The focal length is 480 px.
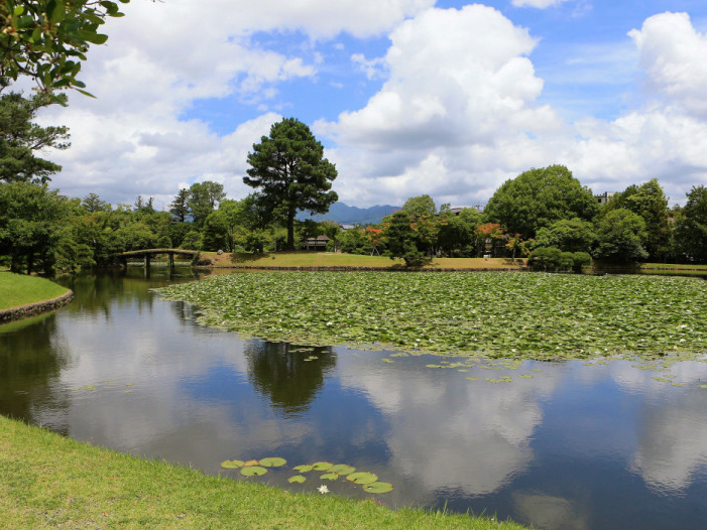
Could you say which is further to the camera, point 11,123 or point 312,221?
point 312,221

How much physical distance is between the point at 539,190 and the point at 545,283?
39320 millimetres

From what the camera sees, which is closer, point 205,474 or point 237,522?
point 237,522

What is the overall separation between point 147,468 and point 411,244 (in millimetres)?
45794

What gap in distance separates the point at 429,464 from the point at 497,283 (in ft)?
73.4

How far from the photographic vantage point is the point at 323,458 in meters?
7.04

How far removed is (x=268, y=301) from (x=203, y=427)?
46.1 feet

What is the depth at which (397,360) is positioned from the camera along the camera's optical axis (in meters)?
12.3

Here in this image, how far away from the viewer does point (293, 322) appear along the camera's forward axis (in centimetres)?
1683

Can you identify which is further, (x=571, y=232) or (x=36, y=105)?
(x=571, y=232)

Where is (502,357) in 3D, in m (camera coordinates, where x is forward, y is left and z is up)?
(12.44, -3.81, -2.35)

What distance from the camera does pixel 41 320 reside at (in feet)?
64.4

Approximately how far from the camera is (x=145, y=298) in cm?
2795

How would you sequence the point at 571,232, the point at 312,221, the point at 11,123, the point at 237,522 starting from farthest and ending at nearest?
the point at 312,221
the point at 571,232
the point at 11,123
the point at 237,522

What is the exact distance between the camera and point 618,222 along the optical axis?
176 feet

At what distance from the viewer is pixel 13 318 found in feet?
63.8

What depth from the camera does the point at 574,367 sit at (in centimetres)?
1188

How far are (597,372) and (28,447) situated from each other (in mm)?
11235

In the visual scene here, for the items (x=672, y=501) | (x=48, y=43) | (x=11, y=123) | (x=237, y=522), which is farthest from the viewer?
(x=11, y=123)

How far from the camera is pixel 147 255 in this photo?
6380cm

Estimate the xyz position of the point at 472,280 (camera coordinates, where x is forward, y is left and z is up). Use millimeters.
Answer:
(30222, -7415, -963)

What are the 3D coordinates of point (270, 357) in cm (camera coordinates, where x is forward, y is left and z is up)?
(1304, 223, -248)

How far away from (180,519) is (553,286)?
81.0 ft
